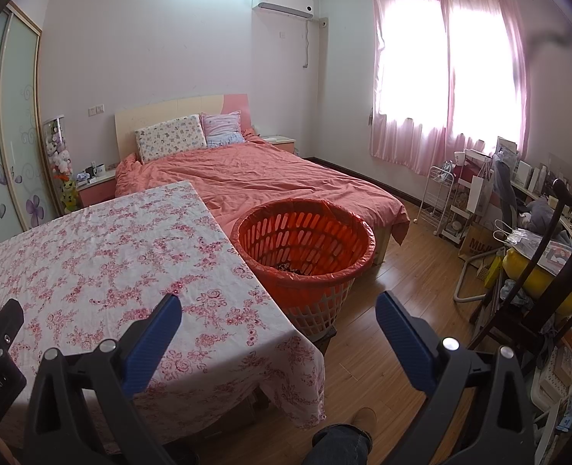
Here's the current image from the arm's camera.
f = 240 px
- Which is closer to the camera if you compare the table at 198,345 and the wooden floor at 359,340?
- The table is nearer the lens.
- Which is closer to the camera if you compare the orange-lined basket at 308,249 and the point at 203,160?
- The orange-lined basket at 308,249 is nearer the lens.
- Which is closer to the camera if you compare the point at 176,57 and the point at 266,116?
- The point at 176,57 is nearer the lens.
